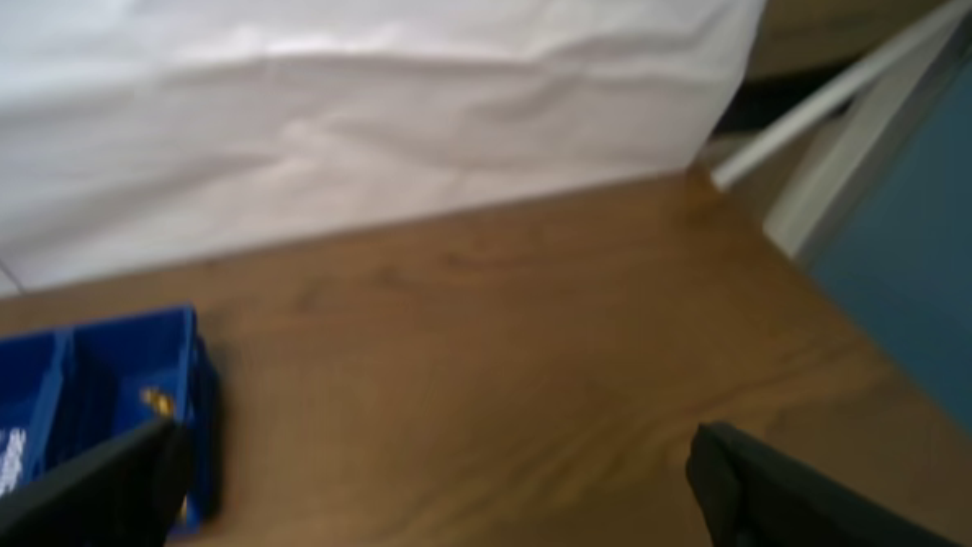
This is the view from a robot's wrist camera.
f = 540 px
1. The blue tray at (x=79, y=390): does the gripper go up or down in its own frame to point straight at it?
Down.
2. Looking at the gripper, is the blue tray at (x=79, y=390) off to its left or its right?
Left.
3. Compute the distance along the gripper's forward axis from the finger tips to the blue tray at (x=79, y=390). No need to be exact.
0.24 metres.
